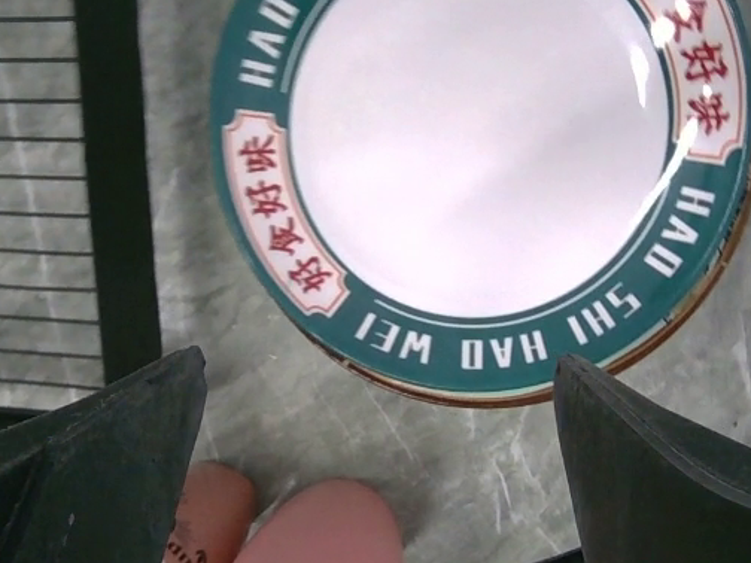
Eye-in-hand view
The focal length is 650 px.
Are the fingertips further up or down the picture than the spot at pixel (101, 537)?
up
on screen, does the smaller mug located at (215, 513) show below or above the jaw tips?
below
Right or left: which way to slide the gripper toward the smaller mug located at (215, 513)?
left
